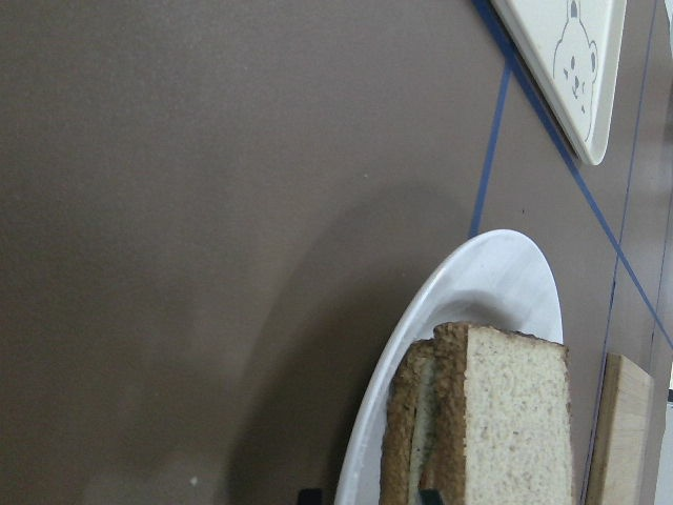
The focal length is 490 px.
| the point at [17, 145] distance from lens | 10.4 cm |
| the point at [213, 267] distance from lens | 14.5 cm |
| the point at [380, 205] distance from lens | 20.6 cm |
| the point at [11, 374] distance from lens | 10.7 cm |
